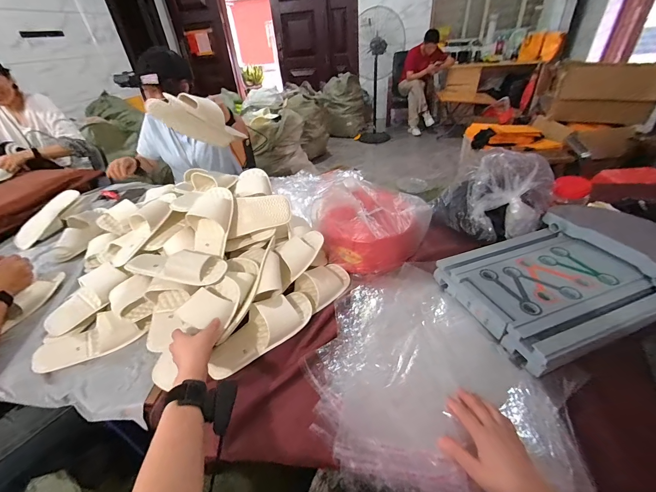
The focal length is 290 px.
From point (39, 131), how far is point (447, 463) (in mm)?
2362

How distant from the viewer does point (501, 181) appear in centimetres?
83.7

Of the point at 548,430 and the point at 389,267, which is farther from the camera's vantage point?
the point at 389,267

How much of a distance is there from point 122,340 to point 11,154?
5.046ft

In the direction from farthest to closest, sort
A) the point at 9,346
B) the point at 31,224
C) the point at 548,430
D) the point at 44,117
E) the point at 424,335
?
the point at 44,117
the point at 31,224
the point at 9,346
the point at 424,335
the point at 548,430

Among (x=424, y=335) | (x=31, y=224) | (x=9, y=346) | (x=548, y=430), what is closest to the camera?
(x=548, y=430)

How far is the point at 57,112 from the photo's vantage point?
1.587 metres

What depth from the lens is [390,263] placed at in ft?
2.679

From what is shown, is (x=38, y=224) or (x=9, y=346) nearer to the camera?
(x=9, y=346)

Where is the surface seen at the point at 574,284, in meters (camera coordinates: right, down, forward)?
(0.560, 0.086, 0.660)

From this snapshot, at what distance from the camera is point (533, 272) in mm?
694

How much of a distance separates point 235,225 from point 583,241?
942mm

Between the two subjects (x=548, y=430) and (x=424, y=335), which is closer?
(x=548, y=430)

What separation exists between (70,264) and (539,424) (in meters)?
1.273

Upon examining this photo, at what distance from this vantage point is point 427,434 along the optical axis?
464 millimetres

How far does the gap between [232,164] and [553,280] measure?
153.0 centimetres

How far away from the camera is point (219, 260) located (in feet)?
2.394

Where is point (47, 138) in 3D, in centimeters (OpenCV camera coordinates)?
(-156.5, -59.9, 162.5)

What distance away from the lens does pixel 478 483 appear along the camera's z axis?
0.397 meters

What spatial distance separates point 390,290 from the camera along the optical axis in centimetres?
70.0

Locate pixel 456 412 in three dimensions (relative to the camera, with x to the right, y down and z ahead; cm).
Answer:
(21.1, 27.4, 47.8)

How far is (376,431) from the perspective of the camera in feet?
1.535

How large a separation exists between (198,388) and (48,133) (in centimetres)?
202.4
